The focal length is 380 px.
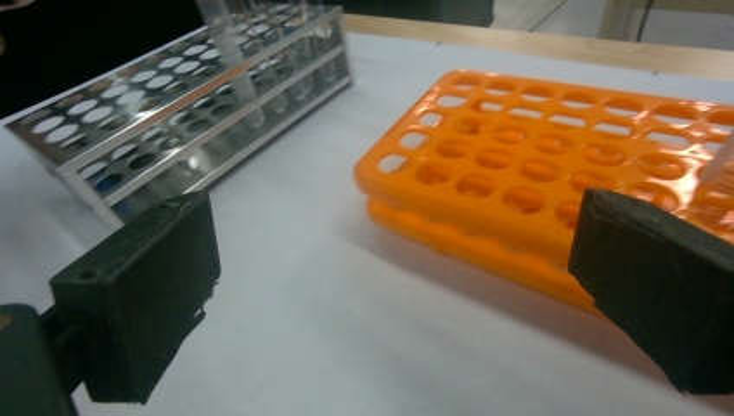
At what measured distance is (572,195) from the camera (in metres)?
0.162

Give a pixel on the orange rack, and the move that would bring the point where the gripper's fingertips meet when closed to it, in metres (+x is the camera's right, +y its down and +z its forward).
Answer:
(537,172), offset (0.072, -0.023, 0.065)

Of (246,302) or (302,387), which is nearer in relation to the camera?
(302,387)

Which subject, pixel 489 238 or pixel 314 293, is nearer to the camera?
pixel 489 238

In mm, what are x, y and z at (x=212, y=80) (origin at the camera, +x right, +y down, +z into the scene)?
(-105, -87, 255)

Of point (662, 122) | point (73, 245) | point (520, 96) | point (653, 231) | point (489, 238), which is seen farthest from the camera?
point (73, 245)

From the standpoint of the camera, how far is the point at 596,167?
171 mm

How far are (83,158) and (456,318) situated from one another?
0.726 feet

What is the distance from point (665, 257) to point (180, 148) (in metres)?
0.266

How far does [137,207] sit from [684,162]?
0.305m

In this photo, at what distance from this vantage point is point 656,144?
17.6 centimetres

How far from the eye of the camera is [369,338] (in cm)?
18.3

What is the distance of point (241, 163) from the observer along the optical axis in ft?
1.003

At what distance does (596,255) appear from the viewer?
0.080m

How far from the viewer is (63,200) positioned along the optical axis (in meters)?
0.311

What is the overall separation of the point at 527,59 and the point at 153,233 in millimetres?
372

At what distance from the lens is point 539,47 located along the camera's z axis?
41.0 centimetres

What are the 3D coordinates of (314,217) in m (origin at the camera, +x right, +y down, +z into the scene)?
(-0.034, 0.006, 0.249)
